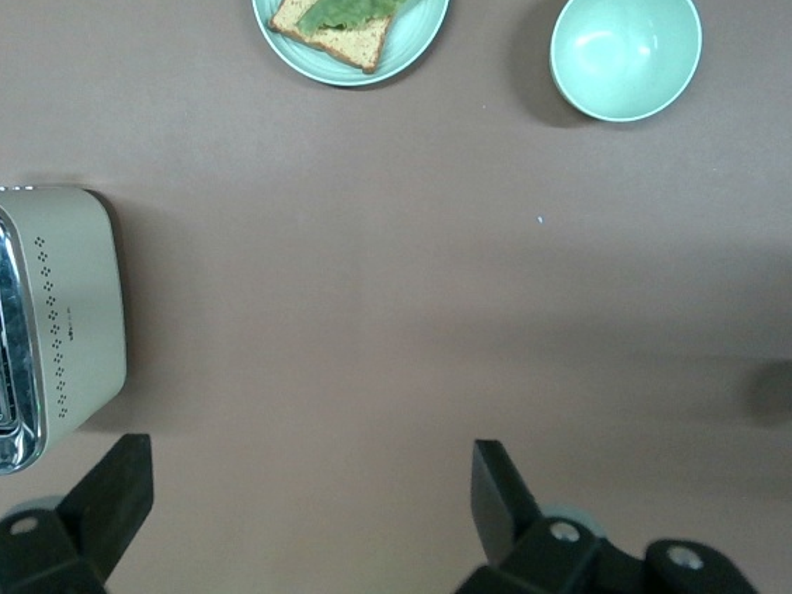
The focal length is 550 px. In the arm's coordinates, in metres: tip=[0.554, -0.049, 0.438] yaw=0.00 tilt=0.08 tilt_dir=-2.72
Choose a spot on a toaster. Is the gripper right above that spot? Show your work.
Toaster: pixel (13, 264)
Spot straight below the gripper: (366, 271)
Gap right in the image ≈ -0.285 m
Gap up in the image ≈ 0.032 m
Image right, in the arm's axes = (cos(yaw), sin(yaw)) = (cos(0.00), sin(0.00)) = (1.000, 0.000)
Image up, in the arm's axes = (-sin(yaw), cos(yaw)) = (0.000, 1.000)
Move = gap right * image right + gap up * image up = -0.285 * (1.000, 0.000) + 0.032 * (0.000, 1.000) = (-0.285, 0.032) m
New position = tip + move = (0.554, -0.049) + (-0.285, 0.032) = (0.269, -0.017) m
Distance to move = sqrt((-0.285)^2 + 0.032^2) = 0.287 m
Lined up (within 0.02 m)? 0.287 >= 0.02, so no
